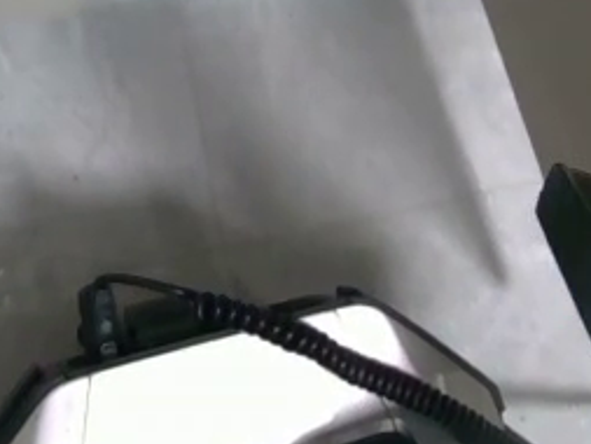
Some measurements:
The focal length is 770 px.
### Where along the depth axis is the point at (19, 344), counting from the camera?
68 cm

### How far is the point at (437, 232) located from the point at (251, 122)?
24 cm

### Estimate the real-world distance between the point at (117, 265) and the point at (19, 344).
12 cm

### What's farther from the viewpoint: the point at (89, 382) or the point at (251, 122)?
the point at (251, 122)

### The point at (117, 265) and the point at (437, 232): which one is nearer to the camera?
the point at (117, 265)

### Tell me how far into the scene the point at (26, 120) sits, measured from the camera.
67 cm

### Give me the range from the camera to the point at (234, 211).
75 cm

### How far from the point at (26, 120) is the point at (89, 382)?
31 cm

